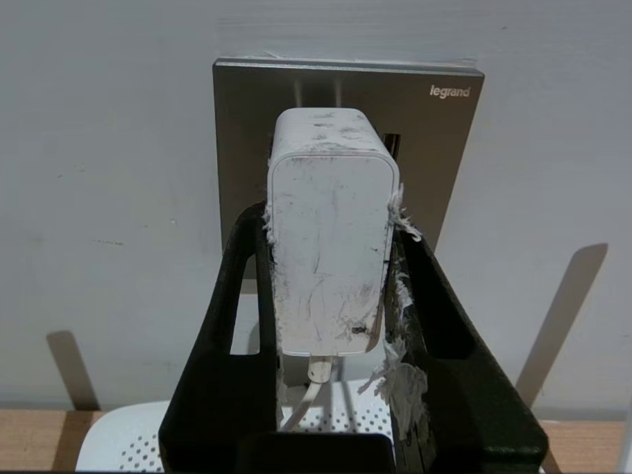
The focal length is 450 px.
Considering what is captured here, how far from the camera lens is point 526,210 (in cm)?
22.1

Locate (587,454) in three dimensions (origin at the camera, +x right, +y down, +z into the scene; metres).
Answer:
(0.154, 0.124, 0.264)

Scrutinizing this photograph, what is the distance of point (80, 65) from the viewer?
17.1cm

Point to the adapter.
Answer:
(329,227)

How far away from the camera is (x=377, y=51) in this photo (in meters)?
0.176

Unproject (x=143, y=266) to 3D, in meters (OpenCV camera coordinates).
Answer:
(-0.088, 0.015, 0.221)

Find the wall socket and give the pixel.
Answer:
[438, 145]

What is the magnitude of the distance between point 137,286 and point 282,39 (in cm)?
14.1

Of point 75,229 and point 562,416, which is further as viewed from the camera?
point 562,416

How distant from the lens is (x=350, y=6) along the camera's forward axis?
0.169 m

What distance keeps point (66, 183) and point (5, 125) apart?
34 millimetres

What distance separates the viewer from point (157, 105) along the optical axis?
180mm

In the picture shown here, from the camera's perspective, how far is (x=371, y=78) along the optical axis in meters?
0.154

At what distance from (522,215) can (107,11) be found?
19.9cm

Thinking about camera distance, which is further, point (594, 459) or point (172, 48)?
point (594, 459)

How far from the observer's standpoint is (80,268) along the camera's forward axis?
22.2 cm

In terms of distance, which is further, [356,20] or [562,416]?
[562,416]

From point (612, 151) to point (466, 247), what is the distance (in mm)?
77

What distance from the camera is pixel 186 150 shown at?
18.8cm
